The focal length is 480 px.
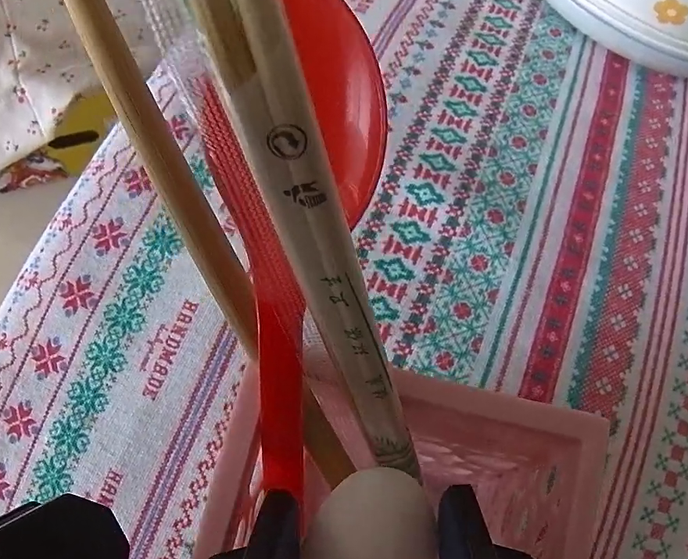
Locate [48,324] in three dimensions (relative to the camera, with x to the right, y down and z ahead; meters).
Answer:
(-0.124, 0.016, 0.219)

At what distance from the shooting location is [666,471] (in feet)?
0.65

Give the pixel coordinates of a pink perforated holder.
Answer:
(510, 447)

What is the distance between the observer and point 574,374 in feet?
0.70

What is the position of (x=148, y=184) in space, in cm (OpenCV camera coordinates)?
(-8.6, -4.3, 24.4)

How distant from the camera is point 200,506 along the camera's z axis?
0.19 metres

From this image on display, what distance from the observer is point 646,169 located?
0.834ft

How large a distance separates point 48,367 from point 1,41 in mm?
415

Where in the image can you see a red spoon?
[330,111]

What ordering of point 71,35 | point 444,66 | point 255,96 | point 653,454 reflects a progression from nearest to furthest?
1. point 255,96
2. point 653,454
3. point 444,66
4. point 71,35

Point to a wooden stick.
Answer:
(119, 80)

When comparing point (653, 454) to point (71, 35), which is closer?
point (653, 454)

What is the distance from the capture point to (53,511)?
0.08 metres

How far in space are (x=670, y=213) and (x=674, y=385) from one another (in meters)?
0.09

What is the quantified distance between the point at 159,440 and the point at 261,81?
17.0 centimetres

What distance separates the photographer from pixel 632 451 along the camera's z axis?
20.2 centimetres

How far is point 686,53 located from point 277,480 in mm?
280

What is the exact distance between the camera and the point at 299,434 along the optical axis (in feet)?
0.34

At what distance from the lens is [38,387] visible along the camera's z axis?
20.9 cm

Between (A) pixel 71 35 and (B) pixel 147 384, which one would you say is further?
(A) pixel 71 35
